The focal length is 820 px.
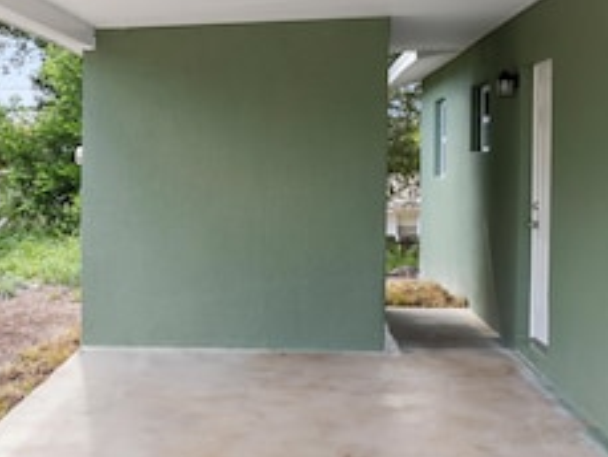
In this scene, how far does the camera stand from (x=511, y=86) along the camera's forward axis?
20.6 ft

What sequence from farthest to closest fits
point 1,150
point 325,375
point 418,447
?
point 1,150 → point 325,375 → point 418,447

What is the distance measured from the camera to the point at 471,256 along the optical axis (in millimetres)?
7988

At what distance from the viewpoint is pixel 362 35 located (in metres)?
6.07

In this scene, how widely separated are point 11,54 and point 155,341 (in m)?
11.2

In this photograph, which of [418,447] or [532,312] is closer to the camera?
[418,447]

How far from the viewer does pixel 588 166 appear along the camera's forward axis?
185 inches

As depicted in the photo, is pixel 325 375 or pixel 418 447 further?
pixel 325 375

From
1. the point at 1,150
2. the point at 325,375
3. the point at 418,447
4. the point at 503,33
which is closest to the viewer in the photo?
the point at 418,447

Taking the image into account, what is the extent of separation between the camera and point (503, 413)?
15.9 ft

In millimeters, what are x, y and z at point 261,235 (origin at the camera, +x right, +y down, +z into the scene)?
(-323, 41, 6255)

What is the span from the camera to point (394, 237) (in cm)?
1416

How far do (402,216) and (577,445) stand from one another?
409 inches

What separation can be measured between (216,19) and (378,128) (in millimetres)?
1466

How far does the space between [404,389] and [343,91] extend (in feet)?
7.28

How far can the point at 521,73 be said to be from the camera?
20.1ft

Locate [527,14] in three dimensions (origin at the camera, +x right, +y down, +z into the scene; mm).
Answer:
(1627, -1566, 5955)

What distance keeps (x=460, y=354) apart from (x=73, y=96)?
9496 millimetres

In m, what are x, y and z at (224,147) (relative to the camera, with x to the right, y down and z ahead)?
(-0.61, -0.63, 6.26)

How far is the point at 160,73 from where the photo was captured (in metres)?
6.30

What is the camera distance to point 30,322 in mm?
8204

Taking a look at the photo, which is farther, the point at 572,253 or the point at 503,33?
the point at 503,33

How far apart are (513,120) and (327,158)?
1.47 metres
